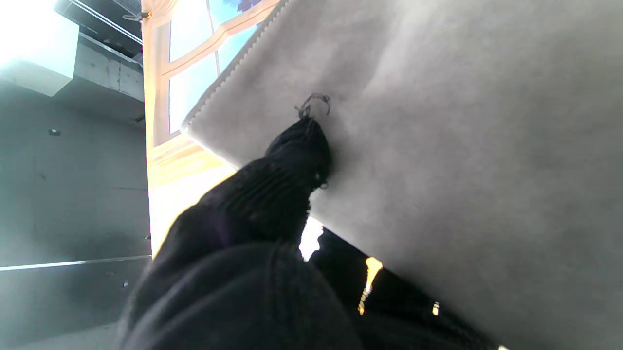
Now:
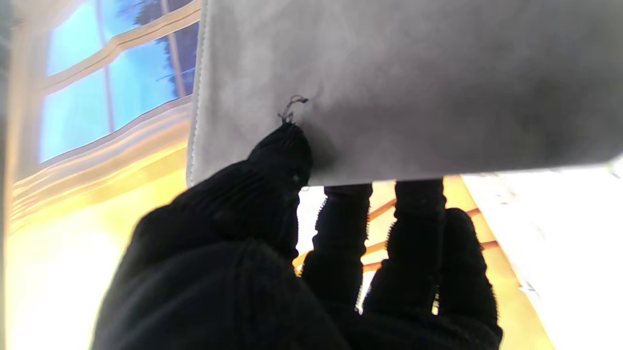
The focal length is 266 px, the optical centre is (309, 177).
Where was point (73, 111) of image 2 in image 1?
[191, 91]
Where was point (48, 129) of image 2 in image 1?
[174, 106]
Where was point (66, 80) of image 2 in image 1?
[185, 65]
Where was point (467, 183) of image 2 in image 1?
hidden
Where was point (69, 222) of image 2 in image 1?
[193, 181]
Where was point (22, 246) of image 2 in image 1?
[160, 197]
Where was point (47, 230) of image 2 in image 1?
[178, 186]
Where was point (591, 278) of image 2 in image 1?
out of view
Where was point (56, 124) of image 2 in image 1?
[179, 102]
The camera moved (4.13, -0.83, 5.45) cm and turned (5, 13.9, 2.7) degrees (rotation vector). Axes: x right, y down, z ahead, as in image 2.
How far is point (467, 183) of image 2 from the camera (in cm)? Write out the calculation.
Match in image 1: hidden, so can't triangulate
Estimated depth ≈ 48.4 cm
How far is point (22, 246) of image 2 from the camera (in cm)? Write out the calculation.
Match in image 1: (160, 197)
Lens distortion: too large to triangulate
Estimated depth ≈ 57.1 cm
